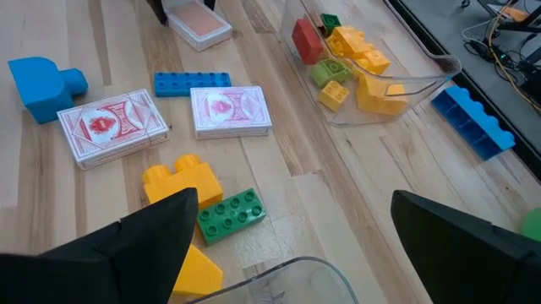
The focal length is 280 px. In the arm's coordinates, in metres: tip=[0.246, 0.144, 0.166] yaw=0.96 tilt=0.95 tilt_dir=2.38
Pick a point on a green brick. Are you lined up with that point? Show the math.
Green brick: at (232, 214)
Where the gripper would land, going straight down: (241, 275)
Gap right in the image: about -0.015 m
Gap up in the image: about 0.052 m
Image right, in the arm's axes = (cos(yaw), sin(yaw)) = (cos(0.96), sin(0.96)) = (0.574, 0.819)
Image up, in the arm's axes = (-sin(yaw), cos(yaw)) = (-0.819, 0.574)
Move = gap right * image right + gap up * image up = -0.015 * (0.574, 0.819) + 0.052 * (-0.819, 0.574) = (-0.051, 0.018) m
Target = tip + move = (0.246, 0.144) + (-0.051, 0.018) = (0.195, 0.162) m
Distance to move = sqrt((-0.051)^2 + 0.018^2) = 0.054 m
Lined up (within 0.02 m)? 0.054 >= 0.02, so no
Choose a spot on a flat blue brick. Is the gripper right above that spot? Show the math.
Flat blue brick: at (190, 82)
Where the gripper would land, going straight down: (241, 275)
Gap right in the image: about -0.083 m
Gap up in the image: about 0.224 m
Image right, in the arm's axes = (cos(yaw), sin(yaw)) = (cos(0.96), sin(0.96)) = (0.574, 0.819)
Image up, in the arm's axes = (-sin(yaw), cos(yaw)) = (-0.819, 0.574)
Move = gap right * image right + gap up * image up = -0.083 * (0.574, 0.819) + 0.224 * (-0.819, 0.574) = (-0.231, 0.061) m
Target = tip + move = (0.246, 0.144) + (-0.231, 0.061) = (0.015, 0.205) m
Distance to move = sqrt((-0.231)^2 + 0.061^2) = 0.239 m
Lined up (within 0.02 m)? 0.239 >= 0.02, so no
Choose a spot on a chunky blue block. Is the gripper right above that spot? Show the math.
Chunky blue block: at (41, 84)
Where the gripper would land, going straight down: (241, 275)
Gap right in the image: about -0.221 m
Gap up in the image: about 0.164 m
Image right, in the arm's axes = (cos(yaw), sin(yaw)) = (cos(0.96), sin(0.96)) = (0.574, 0.819)
Image up, in the arm's axes = (-sin(yaw), cos(yaw)) = (-0.819, 0.574)
Move = gap right * image right + gap up * image up = -0.221 * (0.574, 0.819) + 0.164 * (-0.819, 0.574) = (-0.261, -0.087) m
Target = tip + move = (0.246, 0.144) + (-0.261, -0.087) = (-0.015, 0.057) m
Distance to move = sqrt((-0.261)^2 + (-0.087)^2) = 0.275 m
Lined up (within 0.02 m)? 0.275 >= 0.02, so no
